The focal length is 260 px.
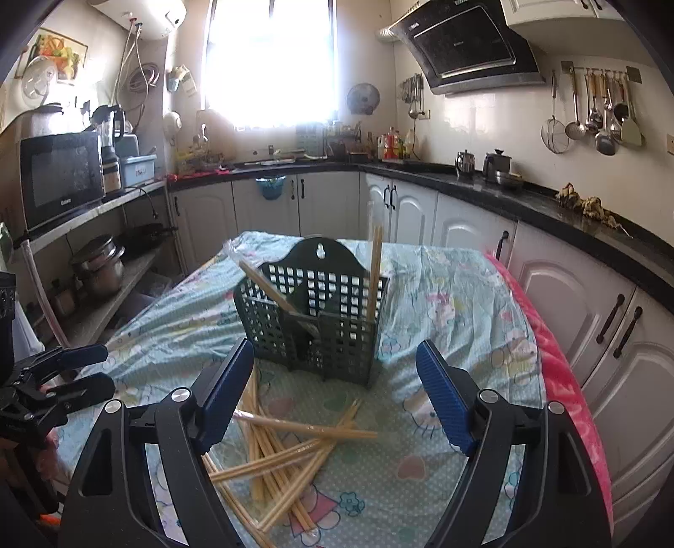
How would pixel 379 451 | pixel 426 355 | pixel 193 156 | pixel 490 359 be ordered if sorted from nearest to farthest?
pixel 426 355, pixel 379 451, pixel 490 359, pixel 193 156

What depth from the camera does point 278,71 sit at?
1.622 m

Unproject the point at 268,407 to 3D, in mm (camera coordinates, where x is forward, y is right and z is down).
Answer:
(274, -79, 156)

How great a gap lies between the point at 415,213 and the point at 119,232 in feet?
5.789

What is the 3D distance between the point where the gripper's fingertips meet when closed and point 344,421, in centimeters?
17.9

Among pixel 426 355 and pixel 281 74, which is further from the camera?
pixel 281 74

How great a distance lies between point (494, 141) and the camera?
1.074 meters

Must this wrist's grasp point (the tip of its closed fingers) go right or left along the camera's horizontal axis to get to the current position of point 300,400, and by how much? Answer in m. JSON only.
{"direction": "left", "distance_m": 0.042}

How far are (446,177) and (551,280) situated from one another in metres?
0.692

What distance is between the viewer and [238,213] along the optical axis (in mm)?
1515

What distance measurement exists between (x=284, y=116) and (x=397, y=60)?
46.23 inches

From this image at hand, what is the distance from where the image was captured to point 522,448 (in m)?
0.187

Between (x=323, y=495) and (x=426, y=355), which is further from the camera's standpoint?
(x=323, y=495)

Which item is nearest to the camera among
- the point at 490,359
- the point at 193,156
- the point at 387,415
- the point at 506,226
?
the point at 387,415

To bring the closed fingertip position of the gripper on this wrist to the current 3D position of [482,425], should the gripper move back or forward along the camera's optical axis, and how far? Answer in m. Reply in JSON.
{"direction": "back", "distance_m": 0.069}

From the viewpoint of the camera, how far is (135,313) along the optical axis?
93.9cm

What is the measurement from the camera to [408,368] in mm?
326

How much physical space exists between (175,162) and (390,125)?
182.7cm

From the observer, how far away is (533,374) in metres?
0.276

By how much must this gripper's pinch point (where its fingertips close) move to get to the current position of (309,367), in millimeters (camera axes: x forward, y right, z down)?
(196, -35, 82)

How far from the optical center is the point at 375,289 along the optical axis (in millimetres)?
303

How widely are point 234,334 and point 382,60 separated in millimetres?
2492

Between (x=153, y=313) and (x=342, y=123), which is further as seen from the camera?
(x=342, y=123)

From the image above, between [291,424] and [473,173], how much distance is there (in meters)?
1.333

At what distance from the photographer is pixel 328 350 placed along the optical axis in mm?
295

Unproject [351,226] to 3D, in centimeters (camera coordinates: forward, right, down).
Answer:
(177.6, 11.7, -35.3)

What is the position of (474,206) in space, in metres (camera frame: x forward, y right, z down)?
(0.727, 0.451, -0.228)
